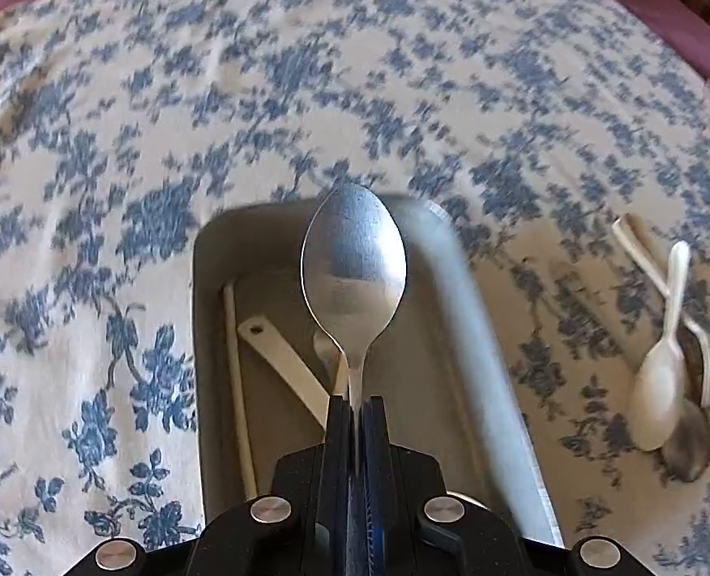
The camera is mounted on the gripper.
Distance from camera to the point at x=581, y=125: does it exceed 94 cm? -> Nope.
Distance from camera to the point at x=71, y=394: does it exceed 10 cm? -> Yep.
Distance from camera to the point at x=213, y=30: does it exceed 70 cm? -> Nope.
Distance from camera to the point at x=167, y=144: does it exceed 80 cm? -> Nope.
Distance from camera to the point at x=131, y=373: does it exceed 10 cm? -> Yep.
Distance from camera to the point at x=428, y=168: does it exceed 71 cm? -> Nope.
